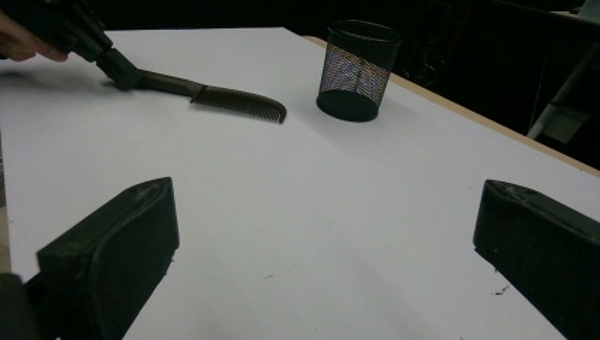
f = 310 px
Prompt: From the viewpoint of the camera, is the cup located at [357, 71] to the right or left of the comb located at [237, 104]?
Response: Right

Prompt: Is the cup located at [357, 71] more than 38 mm wide? Return a boolean.
Response: True

